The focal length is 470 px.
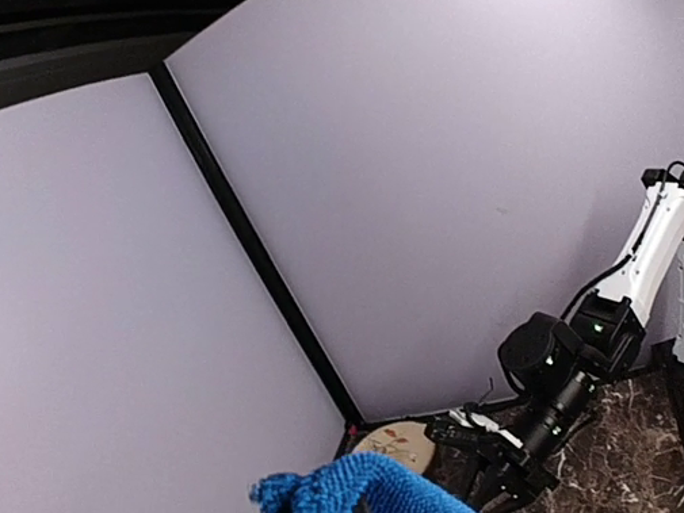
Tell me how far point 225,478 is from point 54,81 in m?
3.221

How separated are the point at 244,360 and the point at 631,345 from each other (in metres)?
0.687

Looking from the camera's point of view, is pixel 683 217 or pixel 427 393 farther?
pixel 427 393

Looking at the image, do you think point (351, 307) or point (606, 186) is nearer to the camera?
point (606, 186)

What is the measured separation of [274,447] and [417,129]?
663 millimetres

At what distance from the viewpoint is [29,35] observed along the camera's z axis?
2291 millimetres

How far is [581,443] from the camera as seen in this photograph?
0.714 meters

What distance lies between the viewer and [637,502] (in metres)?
0.548

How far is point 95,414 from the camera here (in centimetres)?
56.9

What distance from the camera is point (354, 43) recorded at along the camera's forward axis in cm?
75.0

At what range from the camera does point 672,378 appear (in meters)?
0.590

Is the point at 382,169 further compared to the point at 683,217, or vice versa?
the point at 382,169

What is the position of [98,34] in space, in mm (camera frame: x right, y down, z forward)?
(-1799, -1665, 2860)

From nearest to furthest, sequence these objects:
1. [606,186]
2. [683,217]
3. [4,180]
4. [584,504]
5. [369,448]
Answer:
[683,217] < [4,180] < [584,504] < [606,186] < [369,448]

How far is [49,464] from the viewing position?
18.90 inches

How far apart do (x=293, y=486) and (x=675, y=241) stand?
55.2cm

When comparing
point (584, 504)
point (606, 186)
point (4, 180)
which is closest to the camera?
point (4, 180)

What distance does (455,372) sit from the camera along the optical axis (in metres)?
0.995

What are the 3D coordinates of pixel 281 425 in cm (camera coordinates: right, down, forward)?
(-12.3, 34.7, 90.4)

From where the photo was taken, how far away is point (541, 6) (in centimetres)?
62.2

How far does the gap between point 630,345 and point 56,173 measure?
808 millimetres

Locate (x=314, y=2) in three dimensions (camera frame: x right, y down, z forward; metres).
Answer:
(-0.044, -0.448, 0.734)

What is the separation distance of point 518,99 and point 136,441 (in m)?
0.812
